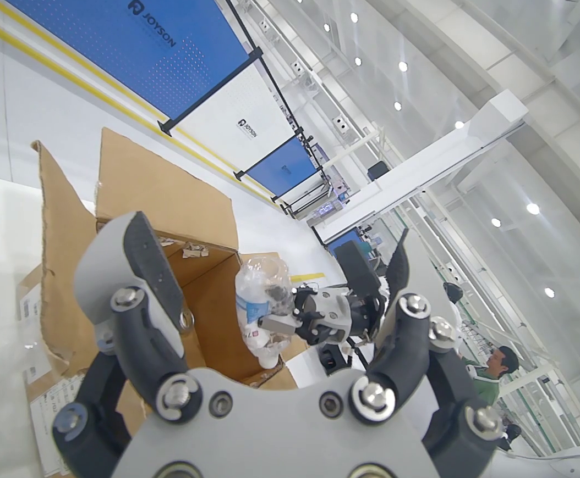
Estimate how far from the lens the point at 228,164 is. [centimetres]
348.8 cm
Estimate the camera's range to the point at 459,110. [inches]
216.0 in
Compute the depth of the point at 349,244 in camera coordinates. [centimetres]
33.2 cm
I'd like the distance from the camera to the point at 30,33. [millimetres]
1313 mm
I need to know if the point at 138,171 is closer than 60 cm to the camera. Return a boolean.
true
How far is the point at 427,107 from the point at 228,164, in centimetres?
516.4 cm
